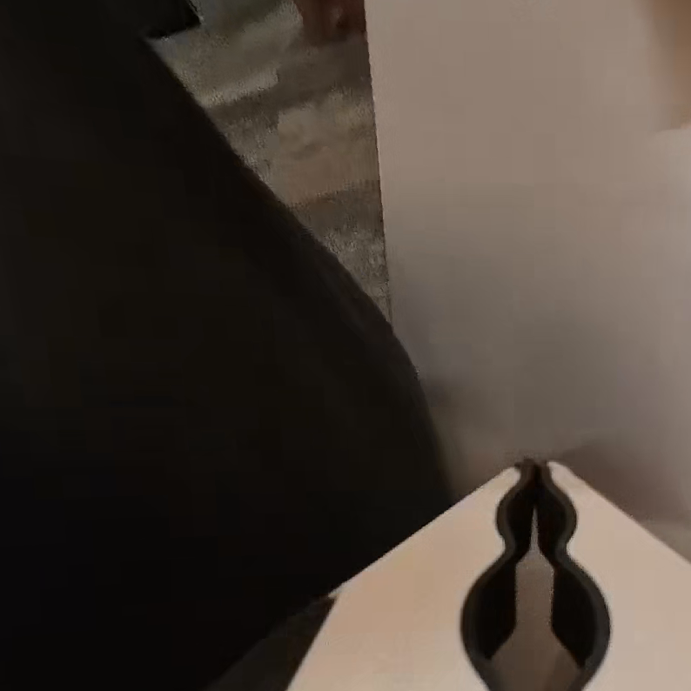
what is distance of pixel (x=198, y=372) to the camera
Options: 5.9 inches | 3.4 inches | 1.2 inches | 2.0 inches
5.9 inches

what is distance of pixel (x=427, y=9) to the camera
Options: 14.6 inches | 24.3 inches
14.6 inches

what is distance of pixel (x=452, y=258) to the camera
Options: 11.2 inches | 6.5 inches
11.2 inches

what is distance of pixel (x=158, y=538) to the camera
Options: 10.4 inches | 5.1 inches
5.1 inches

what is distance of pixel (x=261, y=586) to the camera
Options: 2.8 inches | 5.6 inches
5.6 inches

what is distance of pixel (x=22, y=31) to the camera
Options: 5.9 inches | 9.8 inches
5.9 inches

